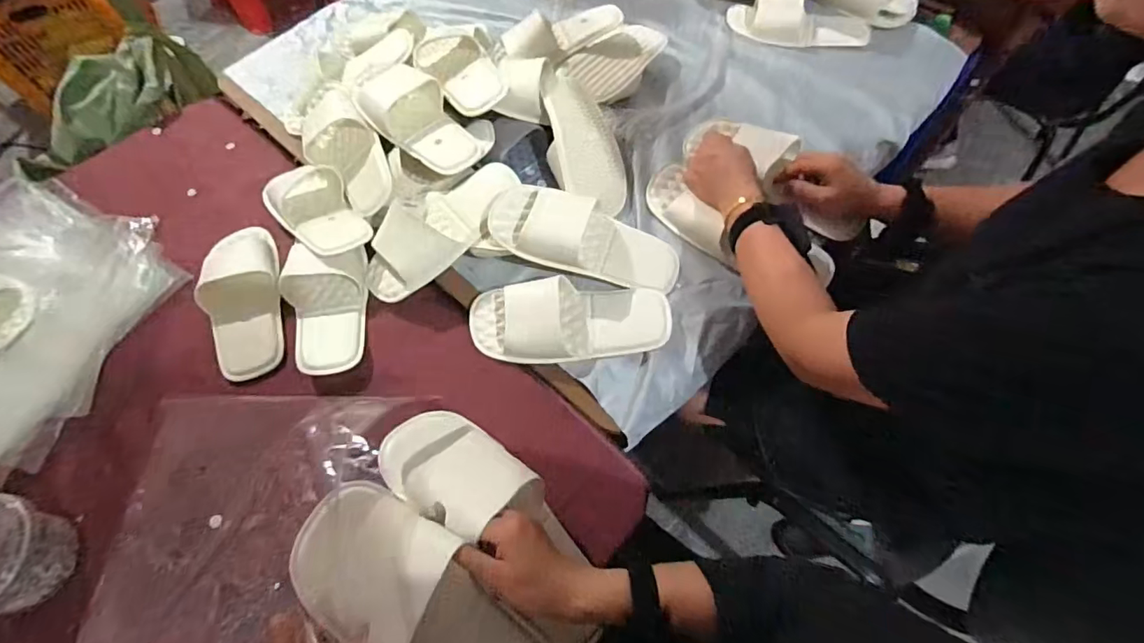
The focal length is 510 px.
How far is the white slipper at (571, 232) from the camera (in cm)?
64.5
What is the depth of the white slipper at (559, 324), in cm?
62.9
